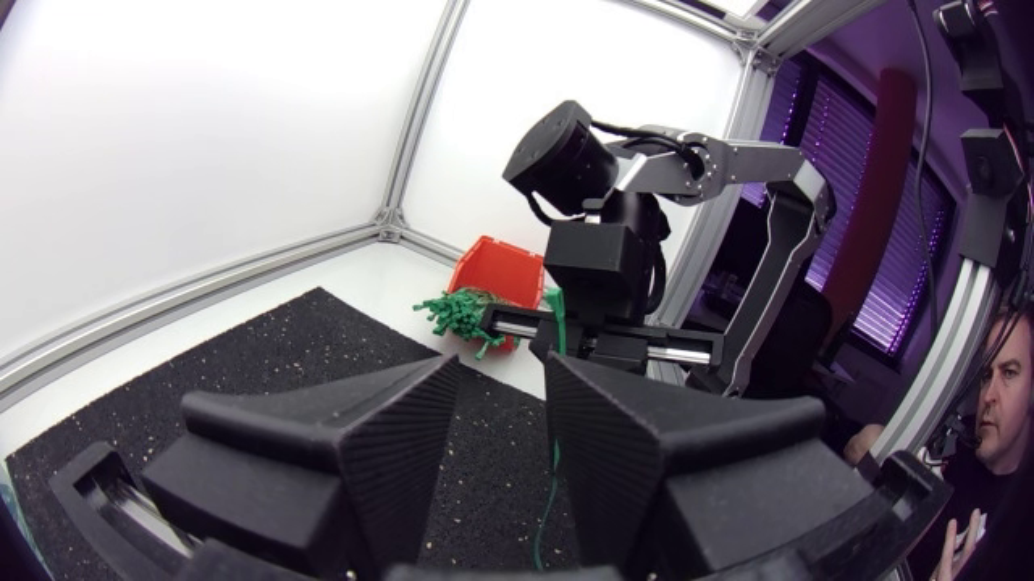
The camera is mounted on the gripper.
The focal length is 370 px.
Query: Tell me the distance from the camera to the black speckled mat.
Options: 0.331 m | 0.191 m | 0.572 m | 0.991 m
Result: 0.331 m
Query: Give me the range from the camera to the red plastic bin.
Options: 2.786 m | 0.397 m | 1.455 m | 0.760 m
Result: 0.760 m
